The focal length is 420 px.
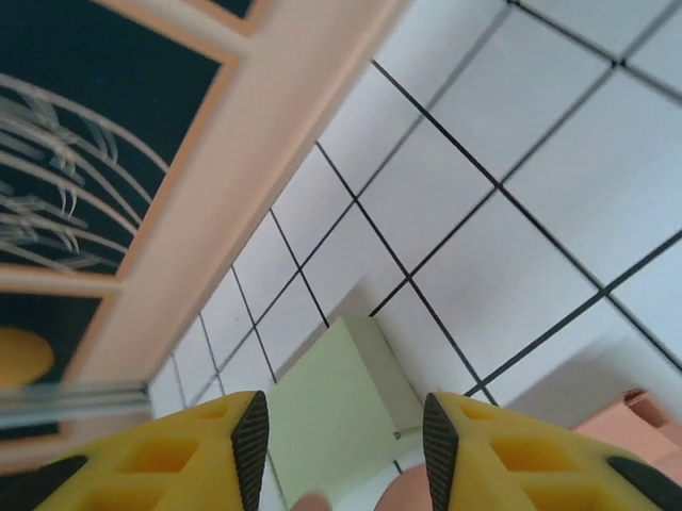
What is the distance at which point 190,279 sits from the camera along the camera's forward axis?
59.1 cm

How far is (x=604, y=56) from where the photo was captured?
26.1cm

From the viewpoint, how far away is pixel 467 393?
0.296 meters

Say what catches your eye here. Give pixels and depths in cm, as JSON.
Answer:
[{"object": "pale green sheet", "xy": [330, 410], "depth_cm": 33.2}, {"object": "white tiled table", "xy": [512, 160], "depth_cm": 29.6}, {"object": "dark patterned panel", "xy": [64, 138], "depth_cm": 38.7}]

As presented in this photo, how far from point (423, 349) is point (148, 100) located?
33.4 centimetres

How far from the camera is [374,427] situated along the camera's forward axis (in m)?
0.299

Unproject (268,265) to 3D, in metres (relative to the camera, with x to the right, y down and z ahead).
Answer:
(-0.082, 0.009, 0.490)

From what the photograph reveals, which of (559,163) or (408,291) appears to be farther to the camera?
(408,291)

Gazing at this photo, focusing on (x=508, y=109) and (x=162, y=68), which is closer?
(x=508, y=109)

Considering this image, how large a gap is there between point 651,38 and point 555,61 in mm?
53

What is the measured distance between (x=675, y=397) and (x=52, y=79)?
1.597 ft

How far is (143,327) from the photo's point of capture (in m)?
0.627

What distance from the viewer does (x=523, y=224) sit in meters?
0.285

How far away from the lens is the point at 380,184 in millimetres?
382

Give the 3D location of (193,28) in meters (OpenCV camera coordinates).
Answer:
(-0.127, -0.200, 0.363)

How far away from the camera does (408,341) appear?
0.338 m

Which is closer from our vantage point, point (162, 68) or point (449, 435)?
point (449, 435)

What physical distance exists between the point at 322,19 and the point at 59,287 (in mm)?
435
